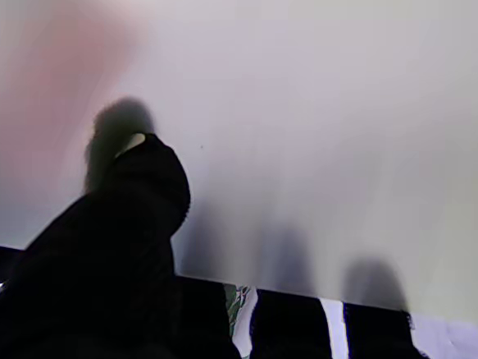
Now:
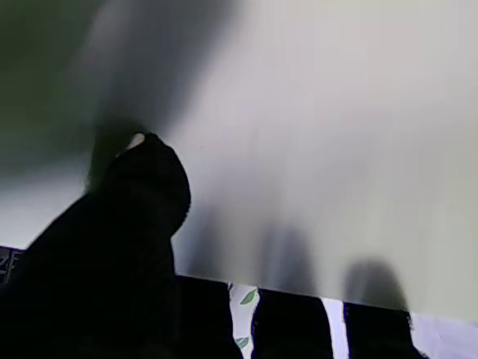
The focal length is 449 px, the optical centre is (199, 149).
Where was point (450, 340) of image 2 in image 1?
[462, 346]
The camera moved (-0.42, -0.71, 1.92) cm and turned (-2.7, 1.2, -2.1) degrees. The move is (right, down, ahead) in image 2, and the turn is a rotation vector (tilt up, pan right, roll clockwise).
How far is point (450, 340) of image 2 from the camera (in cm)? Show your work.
Same point in image 1: (462, 346)
Lens distortion: small
Corrected for the turn = (462, 346) rotated by (2.7, -1.2, 2.1) degrees = (438, 328)
Shift in x = 438 - 450 = -12 px
Pixels from centre = 438 - 199 = 239 px
Depth = (focal length * move right - pixels from centre * move ahead) / shift = (449 * (-0.42) - 239 * 1.92) / (-12) = (-188.58 - 458.88) / (-12) = -647.46 / (-12) = 54.0 cm
